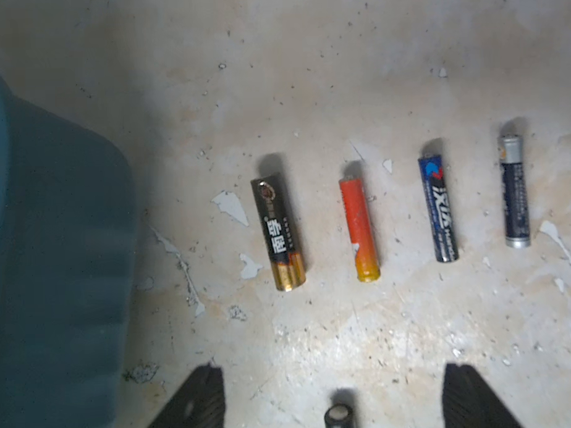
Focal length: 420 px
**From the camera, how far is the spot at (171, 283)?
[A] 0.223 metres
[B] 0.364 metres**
A

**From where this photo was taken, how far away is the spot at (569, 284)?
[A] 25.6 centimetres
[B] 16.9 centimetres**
B

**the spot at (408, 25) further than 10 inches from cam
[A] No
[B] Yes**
A

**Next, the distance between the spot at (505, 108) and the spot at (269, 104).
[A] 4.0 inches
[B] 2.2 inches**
A

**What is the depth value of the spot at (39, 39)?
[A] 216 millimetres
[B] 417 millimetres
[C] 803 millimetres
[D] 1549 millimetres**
A

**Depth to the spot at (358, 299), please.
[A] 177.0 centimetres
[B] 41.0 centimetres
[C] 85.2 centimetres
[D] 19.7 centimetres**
D

